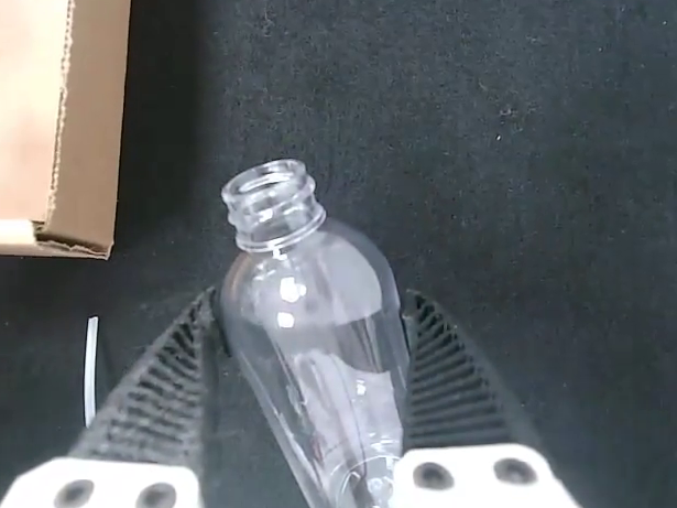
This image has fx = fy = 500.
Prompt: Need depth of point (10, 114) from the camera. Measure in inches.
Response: around 7.4 inches

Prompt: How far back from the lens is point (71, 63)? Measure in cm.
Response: around 13.9 centimeters

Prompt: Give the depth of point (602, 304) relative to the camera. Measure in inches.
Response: around 7.3 inches

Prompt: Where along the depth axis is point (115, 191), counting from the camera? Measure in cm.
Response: around 17.5 centimeters

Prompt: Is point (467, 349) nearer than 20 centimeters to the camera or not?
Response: yes

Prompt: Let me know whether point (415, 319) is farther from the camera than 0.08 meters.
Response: yes

